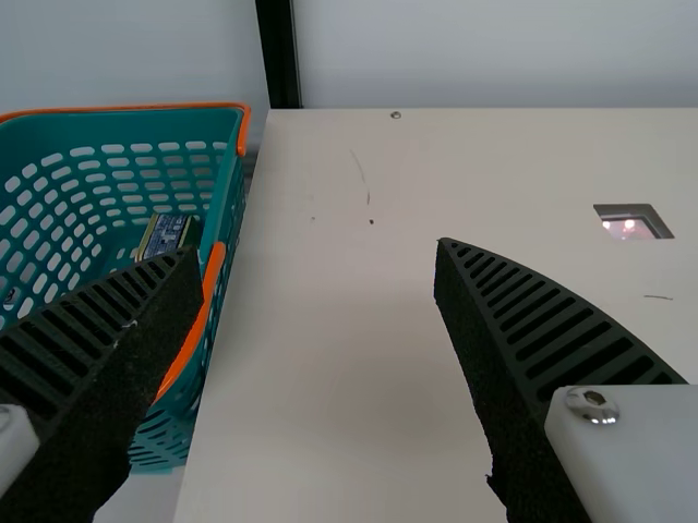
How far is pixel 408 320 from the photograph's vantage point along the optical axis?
1.156ft

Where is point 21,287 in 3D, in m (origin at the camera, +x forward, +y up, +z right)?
(0.433, -0.034, -0.337)

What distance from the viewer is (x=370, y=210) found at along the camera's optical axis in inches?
17.38

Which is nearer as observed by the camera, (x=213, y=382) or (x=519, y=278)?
(x=519, y=278)

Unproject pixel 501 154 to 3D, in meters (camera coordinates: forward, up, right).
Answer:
(0.507, 0.120, 0.182)

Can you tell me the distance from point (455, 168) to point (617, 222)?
176 mm

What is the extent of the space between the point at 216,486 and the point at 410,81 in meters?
0.54

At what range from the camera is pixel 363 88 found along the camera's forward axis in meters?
0.60

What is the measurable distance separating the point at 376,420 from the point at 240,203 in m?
0.24

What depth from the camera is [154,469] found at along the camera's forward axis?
38.3cm

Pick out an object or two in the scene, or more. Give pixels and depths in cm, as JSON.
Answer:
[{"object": "basket", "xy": [110, 122], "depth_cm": 47.8}, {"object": "can", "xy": [167, 233], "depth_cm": 51.7}]

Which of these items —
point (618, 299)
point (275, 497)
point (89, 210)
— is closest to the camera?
point (275, 497)

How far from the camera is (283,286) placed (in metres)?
0.38

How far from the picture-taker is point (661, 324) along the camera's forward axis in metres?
0.35

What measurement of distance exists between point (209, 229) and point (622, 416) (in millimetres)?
295

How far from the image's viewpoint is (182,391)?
0.29m

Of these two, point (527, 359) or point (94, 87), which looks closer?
point (527, 359)

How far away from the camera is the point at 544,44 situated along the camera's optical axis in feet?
1.84
